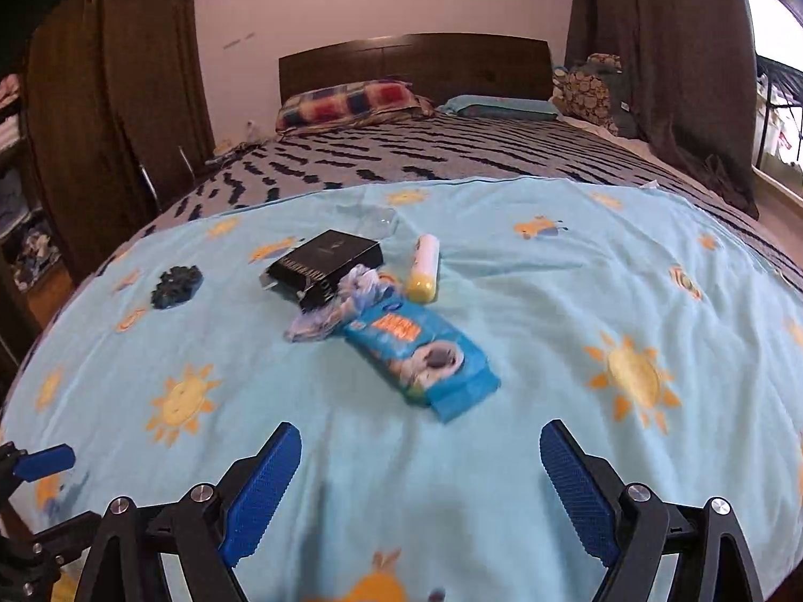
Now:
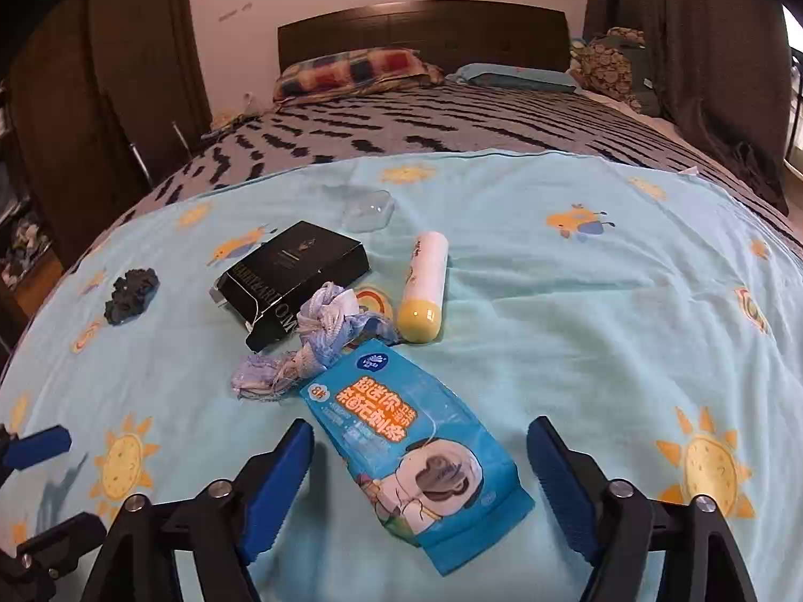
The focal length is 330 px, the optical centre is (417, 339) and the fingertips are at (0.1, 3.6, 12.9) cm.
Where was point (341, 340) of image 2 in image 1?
[370, 297]
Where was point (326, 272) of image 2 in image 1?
[355, 260]
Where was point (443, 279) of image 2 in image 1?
[436, 265]
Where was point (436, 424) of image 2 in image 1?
[435, 333]
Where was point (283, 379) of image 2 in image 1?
[330, 323]
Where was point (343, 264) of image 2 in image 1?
[366, 256]
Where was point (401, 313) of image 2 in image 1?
[408, 284]
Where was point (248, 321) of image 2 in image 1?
[300, 290]
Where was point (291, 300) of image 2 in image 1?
[331, 278]
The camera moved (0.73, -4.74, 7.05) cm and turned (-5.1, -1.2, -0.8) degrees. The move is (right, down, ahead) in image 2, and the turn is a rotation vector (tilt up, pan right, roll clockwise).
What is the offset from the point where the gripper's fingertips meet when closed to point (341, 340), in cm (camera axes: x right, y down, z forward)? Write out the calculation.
In image 1: (370, 297)
Lens distortion: small
With the camera's turn undone = (370, 297) rotated by (5.1, 1.2, 0.8) degrees = (377, 266)
Parallax in y = 266 − 340 = -74 px
Pixels from centre = 266 − 339 = -73 px
Depth = (focal length × move down − pixels from centre × move ahead) ÷ parallax = (330 × (-4.74) − (-73) × 7.05) ÷ (-74) = (-1564.2 − (-514.65)) ÷ (-74) = -1049.55 ÷ (-74) = 14.2 cm
Right of the camera = (x − centre x) × depth ÷ focal length = (341 − 417) × 14.2 ÷ 330 = -3.3 cm
Down from the camera = (y − centre y) × depth ÷ focal length = (340 − 339) × 14.2 ÷ 330 = 0.0 cm
From the fingertips = (right, down, depth) − fingertips = (-3.3, 0.0, 14.2) − (0.1, 3.6, 12.9) = (-3.4, -3.6, 1.3) cm
Would the fingertips close on that exact spot? no
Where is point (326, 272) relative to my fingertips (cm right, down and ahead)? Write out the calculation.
In image 1: (355, 260)
Lens distortion: small
With the camera's turn undone = (355, 260) rotated by (5.1, 1.2, 0.8) degrees = (362, 228)
Parallax in y = 228 − 272 = -44 px
Pixels from centre = 228 − 339 = -111 px
Depth = (focal length × move down − pixels from centre × move ahead) ÷ parallax = (330 × (-4.74) − (-111) × 7.05) ÷ (-44) = (-1564.2 − (-782.55)) ÷ (-44) = -781.65 ÷ (-44) = 17.8 cm
Right of the camera ≈ -5.1 cm
Down from the camera ≈ -3.8 cm
From the fingertips = (right, down, depth) − fingertips = (-5.1, -3.8, 17.8) − (0.1, 3.6, 12.9) = (-5.2, -7.4, 4.9) cm
Would the fingertips close on that exact spot? no
